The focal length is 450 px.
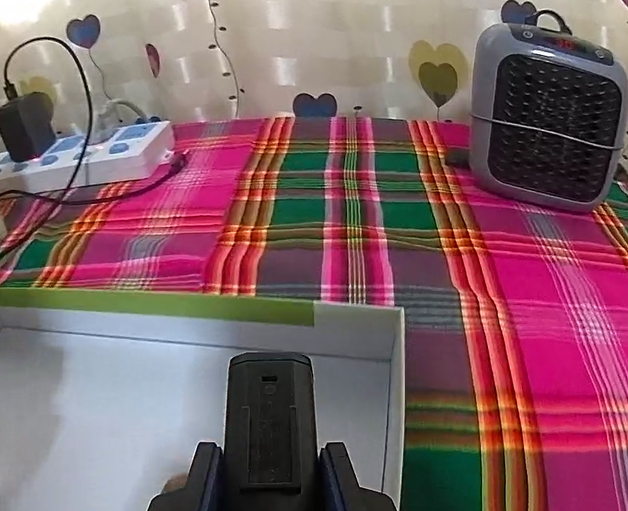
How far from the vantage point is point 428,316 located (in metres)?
0.225

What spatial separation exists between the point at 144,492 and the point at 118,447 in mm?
27

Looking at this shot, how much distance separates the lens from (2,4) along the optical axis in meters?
0.393

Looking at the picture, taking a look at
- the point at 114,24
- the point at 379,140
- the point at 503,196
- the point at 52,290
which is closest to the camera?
the point at 52,290

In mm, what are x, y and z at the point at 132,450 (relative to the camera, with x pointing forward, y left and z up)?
(167, 79, -83)

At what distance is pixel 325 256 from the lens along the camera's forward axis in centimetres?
26.4

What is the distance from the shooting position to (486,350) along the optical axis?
207 mm

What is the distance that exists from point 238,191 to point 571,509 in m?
0.296

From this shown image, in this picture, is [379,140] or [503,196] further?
[379,140]

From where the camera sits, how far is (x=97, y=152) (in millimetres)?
367

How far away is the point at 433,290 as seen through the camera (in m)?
0.237

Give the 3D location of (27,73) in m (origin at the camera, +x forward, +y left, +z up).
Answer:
(0.455, 0.354, 0.258)

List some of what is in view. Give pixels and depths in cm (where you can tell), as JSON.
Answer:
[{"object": "black-capped clear bottle", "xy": [269, 460]}, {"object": "lid", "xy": [362, 381], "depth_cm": 19.3}]

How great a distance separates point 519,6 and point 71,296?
465 mm

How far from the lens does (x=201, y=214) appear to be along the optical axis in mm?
310

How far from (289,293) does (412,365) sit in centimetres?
7.8

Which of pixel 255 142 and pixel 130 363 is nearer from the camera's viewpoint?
pixel 130 363

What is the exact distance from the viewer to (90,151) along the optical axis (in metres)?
0.373
